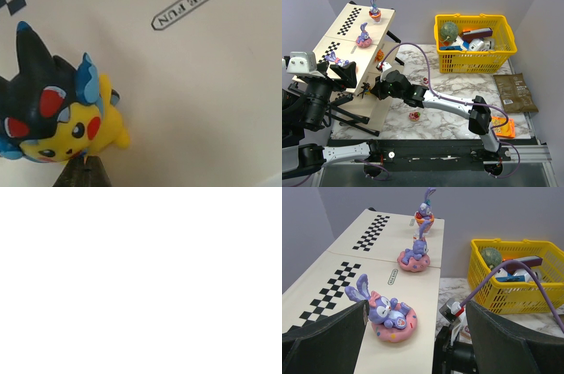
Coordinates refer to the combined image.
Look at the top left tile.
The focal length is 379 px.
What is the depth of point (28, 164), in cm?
18.0
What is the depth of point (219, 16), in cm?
16.3
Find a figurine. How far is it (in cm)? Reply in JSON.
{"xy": [46, 113], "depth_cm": 12.6}
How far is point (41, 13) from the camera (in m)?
0.217
